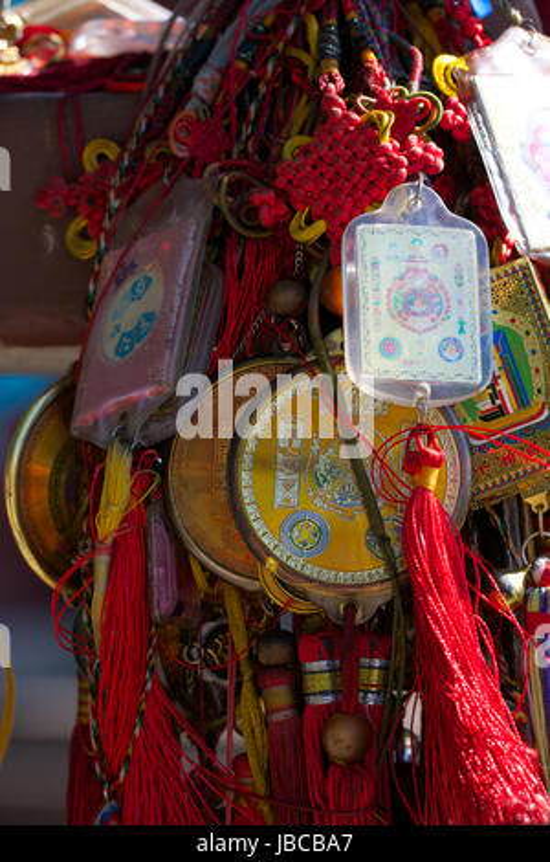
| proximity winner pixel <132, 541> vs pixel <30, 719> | pixel <132, 541> |
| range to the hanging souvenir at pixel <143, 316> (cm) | 54 |
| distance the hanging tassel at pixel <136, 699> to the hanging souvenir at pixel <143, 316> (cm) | 12 |
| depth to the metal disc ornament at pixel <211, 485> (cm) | 53 |
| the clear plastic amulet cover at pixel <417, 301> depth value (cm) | 49 |
